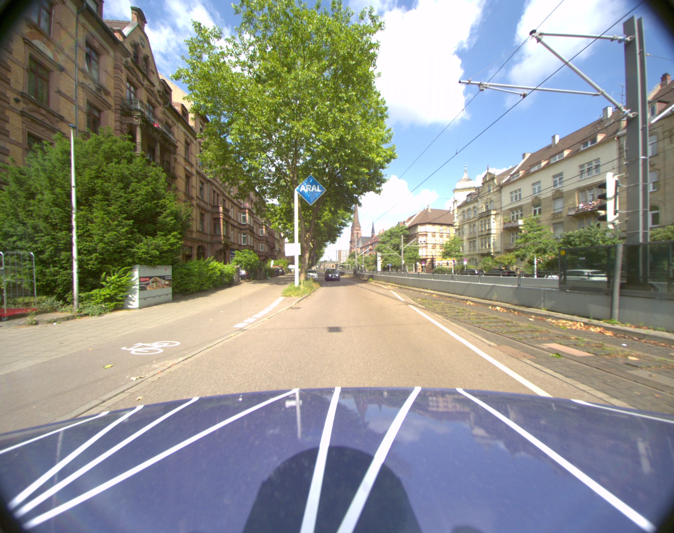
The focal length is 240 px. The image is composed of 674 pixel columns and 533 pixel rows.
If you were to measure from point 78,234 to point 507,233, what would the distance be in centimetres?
5112

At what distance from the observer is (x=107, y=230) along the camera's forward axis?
7.50 m

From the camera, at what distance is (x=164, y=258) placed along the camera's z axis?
9.63 m

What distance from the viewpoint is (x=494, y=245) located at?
43960 mm

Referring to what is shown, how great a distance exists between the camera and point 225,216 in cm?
3045

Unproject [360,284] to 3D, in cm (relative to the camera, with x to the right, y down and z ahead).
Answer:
(225, 156, 2360)

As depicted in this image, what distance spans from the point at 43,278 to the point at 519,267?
4873 cm

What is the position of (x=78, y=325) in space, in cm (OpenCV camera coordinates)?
(-729, 159, 663)

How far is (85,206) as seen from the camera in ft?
25.4

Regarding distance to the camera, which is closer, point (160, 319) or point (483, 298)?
point (160, 319)

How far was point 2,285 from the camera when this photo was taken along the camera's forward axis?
683cm

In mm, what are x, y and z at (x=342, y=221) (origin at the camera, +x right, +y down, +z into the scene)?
(657, -8100, 40020)

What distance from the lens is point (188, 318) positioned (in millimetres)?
7969

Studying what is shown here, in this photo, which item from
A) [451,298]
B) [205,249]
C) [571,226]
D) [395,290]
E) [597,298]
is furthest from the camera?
[571,226]

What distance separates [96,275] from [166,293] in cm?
251

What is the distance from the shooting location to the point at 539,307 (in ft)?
24.5

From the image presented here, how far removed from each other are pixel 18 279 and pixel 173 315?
13.5ft

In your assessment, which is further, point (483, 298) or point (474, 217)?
point (474, 217)

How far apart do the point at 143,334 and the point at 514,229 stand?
161 ft

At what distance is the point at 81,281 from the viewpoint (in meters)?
7.55

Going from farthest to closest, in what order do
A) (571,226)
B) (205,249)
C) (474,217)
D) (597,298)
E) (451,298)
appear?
1. (474,217)
2. (571,226)
3. (205,249)
4. (451,298)
5. (597,298)

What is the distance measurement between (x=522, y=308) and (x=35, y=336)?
13.7 metres

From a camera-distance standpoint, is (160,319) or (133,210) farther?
(133,210)
